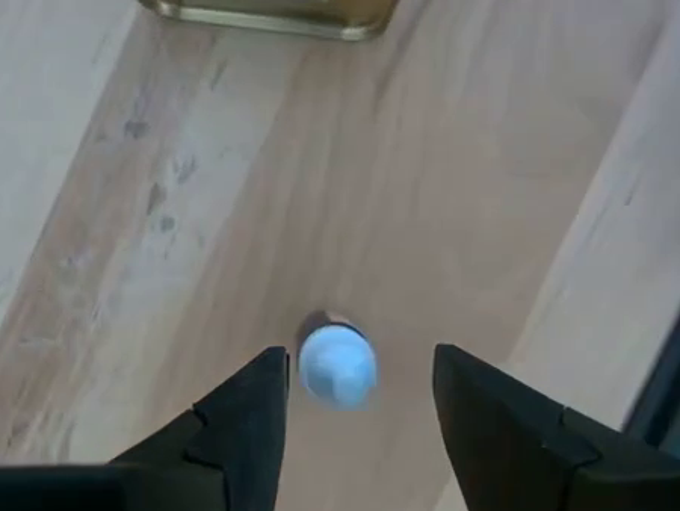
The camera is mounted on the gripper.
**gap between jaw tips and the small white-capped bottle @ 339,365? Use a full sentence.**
Measured from the fingertips, the small white-capped bottle @ 339,365 is 0.3 inches away.

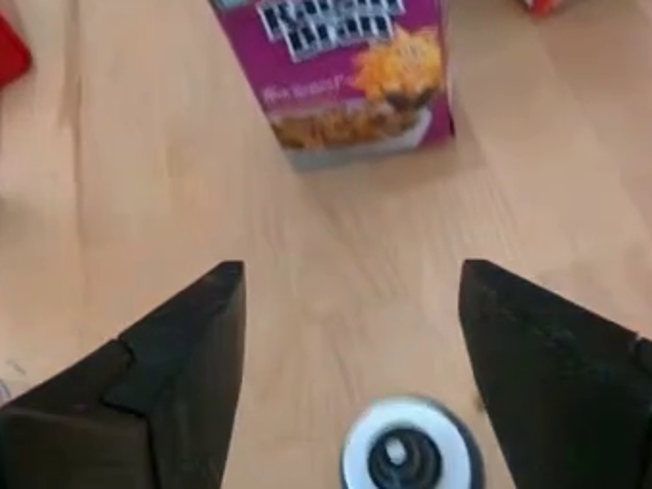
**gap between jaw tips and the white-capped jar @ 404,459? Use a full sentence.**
Measured from the fingertips, the white-capped jar @ 404,459 is 5.2 inches away.

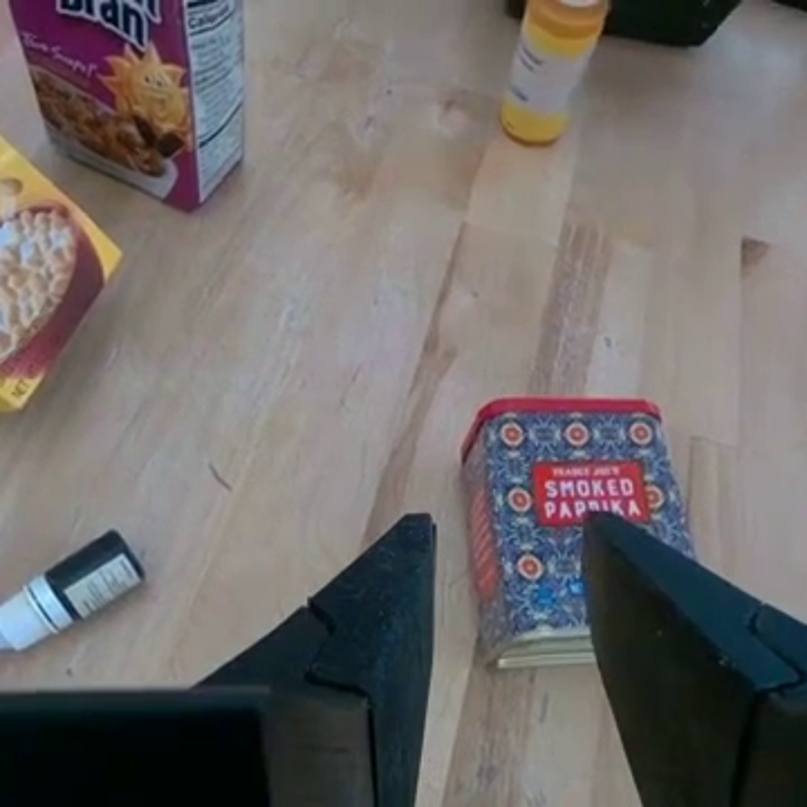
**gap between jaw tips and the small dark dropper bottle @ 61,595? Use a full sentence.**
Measured from the fingertips, the small dark dropper bottle @ 61,595 is 6.4 inches away.

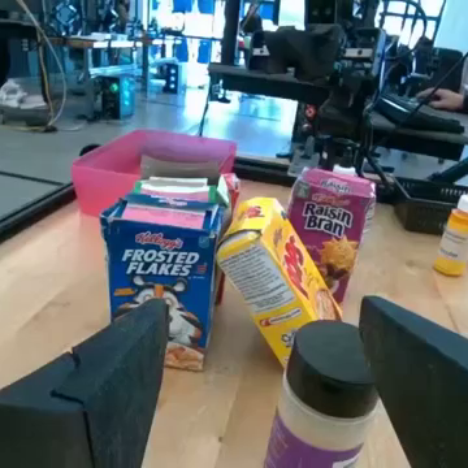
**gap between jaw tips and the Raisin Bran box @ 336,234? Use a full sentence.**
Measured from the fingertips, the Raisin Bran box @ 336,234 is 12.1 inches away.

